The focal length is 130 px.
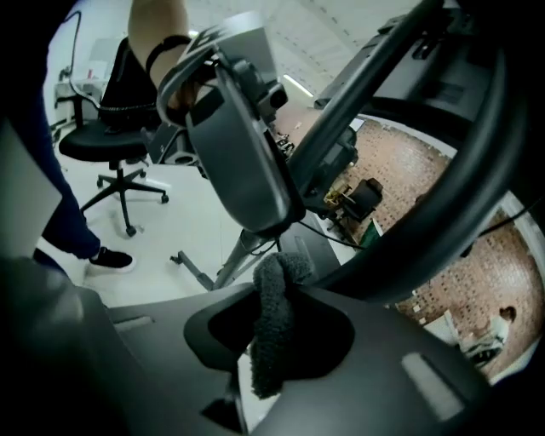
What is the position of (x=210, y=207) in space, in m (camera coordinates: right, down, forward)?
(-0.543, -0.103, 1.063)

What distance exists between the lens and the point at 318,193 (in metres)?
1.16

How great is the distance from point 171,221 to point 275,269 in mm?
1002

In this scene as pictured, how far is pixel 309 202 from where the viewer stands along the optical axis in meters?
1.17

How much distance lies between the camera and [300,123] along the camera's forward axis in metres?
4.36

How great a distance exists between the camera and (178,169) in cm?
114.1

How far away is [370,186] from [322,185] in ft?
5.86

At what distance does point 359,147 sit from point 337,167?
2.44m

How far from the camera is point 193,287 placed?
60.6cm

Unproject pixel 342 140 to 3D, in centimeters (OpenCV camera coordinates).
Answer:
(54.1, -61.6, 84.6)

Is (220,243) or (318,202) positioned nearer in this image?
(220,243)

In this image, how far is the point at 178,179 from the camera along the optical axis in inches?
42.02

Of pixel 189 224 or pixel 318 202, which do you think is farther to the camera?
pixel 318 202

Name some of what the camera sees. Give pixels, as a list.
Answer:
- office chair (111, 140)
- grey fuzzy cloth (277, 315)

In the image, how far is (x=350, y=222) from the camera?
2.44 meters

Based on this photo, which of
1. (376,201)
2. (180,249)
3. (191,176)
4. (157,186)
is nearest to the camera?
(180,249)

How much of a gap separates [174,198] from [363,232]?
2.92m

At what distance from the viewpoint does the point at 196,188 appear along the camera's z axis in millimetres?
1114
